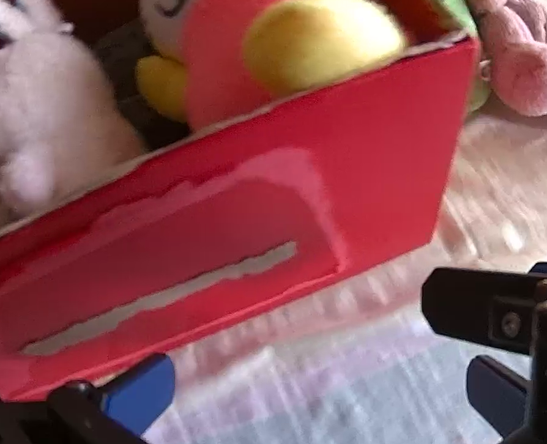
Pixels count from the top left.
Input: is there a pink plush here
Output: yes
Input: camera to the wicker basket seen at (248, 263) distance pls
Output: not found
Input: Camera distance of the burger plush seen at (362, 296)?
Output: not found
